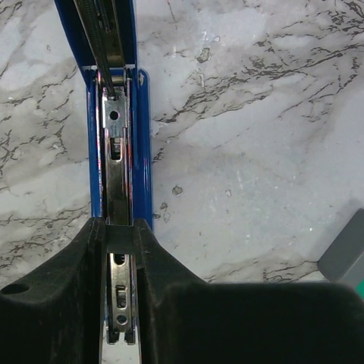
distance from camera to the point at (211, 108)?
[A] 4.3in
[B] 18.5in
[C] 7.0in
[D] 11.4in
C
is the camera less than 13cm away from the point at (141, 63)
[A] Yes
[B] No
B
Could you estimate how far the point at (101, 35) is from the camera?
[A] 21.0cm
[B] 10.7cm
B
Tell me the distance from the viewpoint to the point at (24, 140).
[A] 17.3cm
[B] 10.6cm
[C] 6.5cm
A
